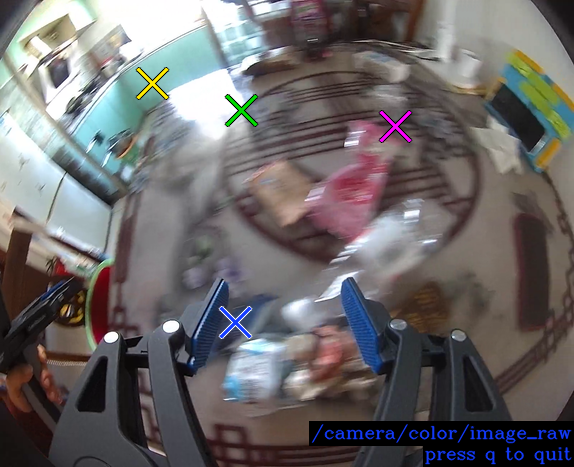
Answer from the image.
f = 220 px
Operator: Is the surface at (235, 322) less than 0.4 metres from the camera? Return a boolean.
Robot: true
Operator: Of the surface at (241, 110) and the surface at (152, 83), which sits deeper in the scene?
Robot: That would be the surface at (152, 83).
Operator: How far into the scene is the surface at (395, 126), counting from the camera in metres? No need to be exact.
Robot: It's roughly 0.30 metres from the lens.
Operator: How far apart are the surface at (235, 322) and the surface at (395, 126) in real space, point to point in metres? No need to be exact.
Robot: Close to 0.36 metres.
